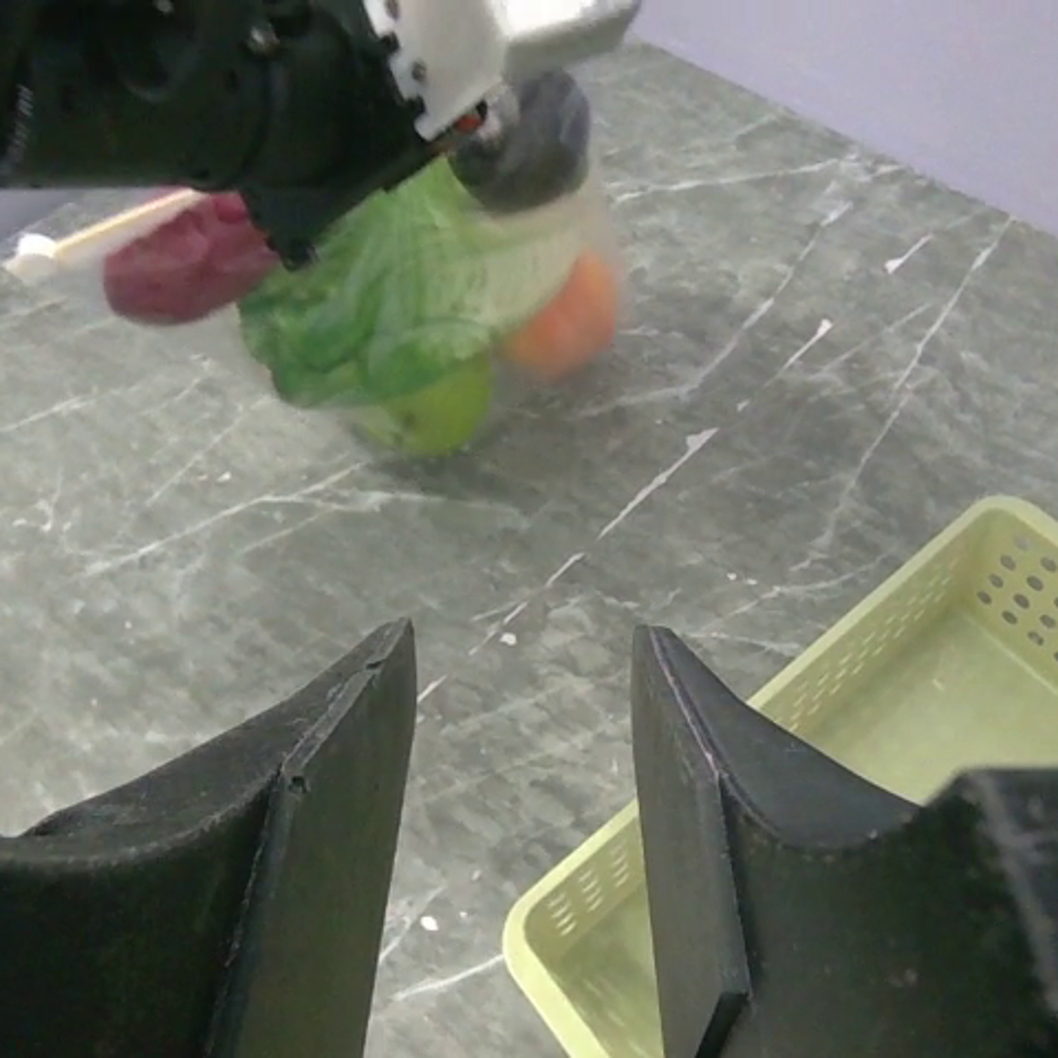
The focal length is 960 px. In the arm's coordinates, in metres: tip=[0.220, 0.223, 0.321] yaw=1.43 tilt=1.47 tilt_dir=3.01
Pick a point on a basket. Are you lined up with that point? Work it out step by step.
Basket: pixel (975, 673)
Spot straight below the gripper: (611, 977)
Error right in the picture ≈ 0.183 m
Error up in the picture ≈ 0.135 m
Picture right, in the arm's axes = (cos(yaw), sin(yaw)) = (cos(1.43), sin(1.43)) = (0.140, 0.990)
Picture up, in the arm's axes = (-sin(yaw), cos(yaw)) = (-0.990, 0.140)
Move = error right × picture right + error up × picture up = 0.183 × (0.140, 0.990) + 0.135 × (-0.990, 0.140) = (-0.108, 0.200) m
New position = tip + move = (0.220, 0.223) + (-0.108, 0.200) = (0.112, 0.423) m
Length of the move = √((-0.108)² + 0.200²) = 0.227 m
Lined up (within 0.02 m)? 0.227 ≥ 0.02, so no
